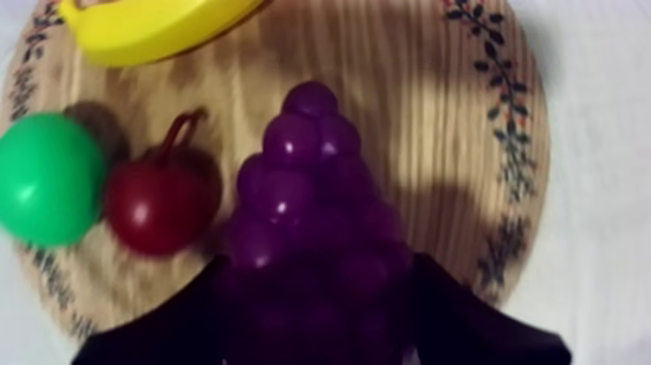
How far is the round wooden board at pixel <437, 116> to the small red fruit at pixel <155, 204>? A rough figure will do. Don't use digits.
twelve centimetres

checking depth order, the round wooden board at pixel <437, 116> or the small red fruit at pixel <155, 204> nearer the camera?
the small red fruit

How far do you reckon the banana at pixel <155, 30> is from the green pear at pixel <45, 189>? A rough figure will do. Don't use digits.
eight centimetres

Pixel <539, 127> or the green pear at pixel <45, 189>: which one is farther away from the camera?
pixel <539, 127>

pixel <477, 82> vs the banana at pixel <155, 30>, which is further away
pixel <477, 82>

